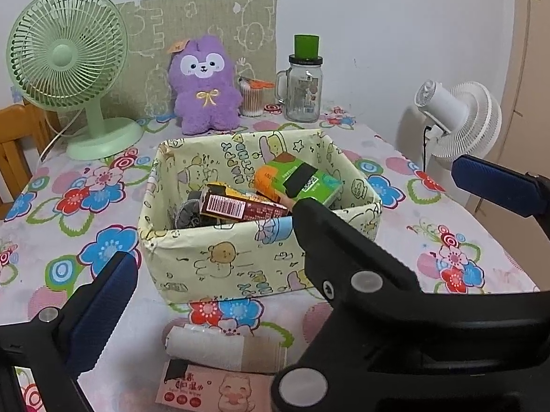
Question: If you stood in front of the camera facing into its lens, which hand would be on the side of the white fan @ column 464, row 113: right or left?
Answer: left

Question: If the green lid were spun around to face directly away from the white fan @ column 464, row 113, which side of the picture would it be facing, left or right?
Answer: left

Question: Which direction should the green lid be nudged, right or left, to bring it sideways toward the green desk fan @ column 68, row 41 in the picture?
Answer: left

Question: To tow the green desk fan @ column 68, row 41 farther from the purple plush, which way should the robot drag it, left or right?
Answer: left

